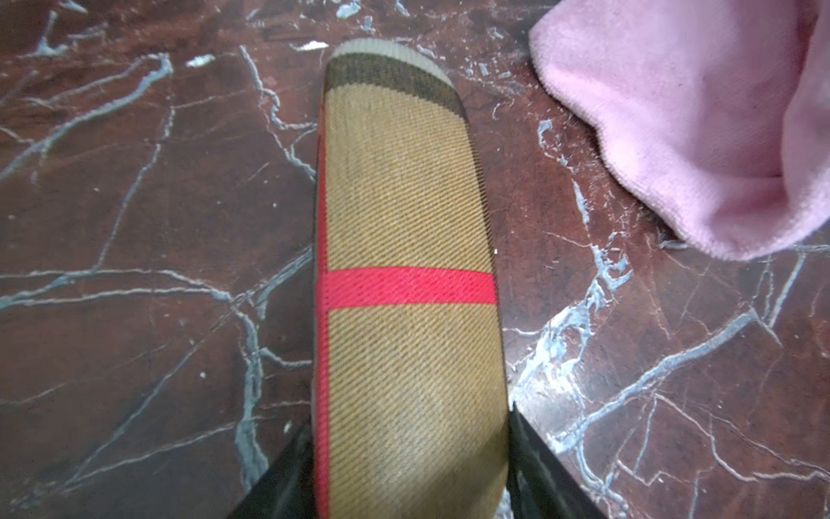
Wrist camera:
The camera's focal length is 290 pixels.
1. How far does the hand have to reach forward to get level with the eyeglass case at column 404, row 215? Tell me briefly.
0.8 cm along the approach axis.
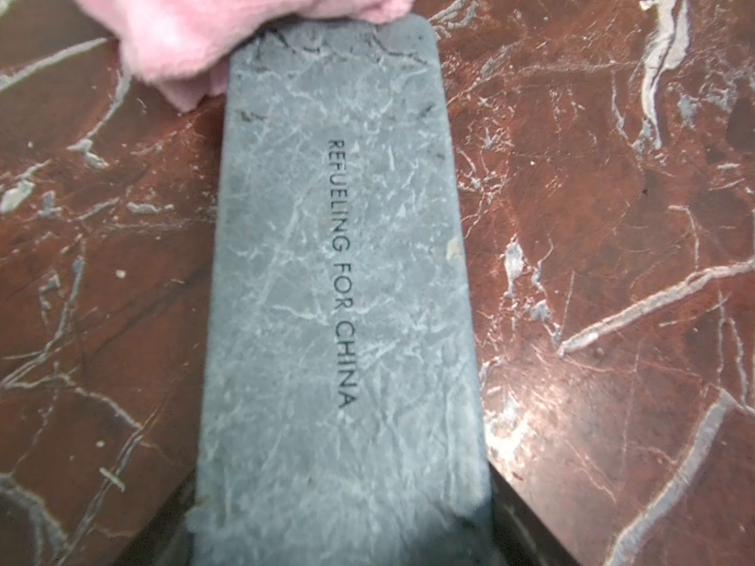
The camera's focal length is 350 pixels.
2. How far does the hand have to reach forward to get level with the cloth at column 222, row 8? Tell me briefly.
5.9 cm along the approach axis.
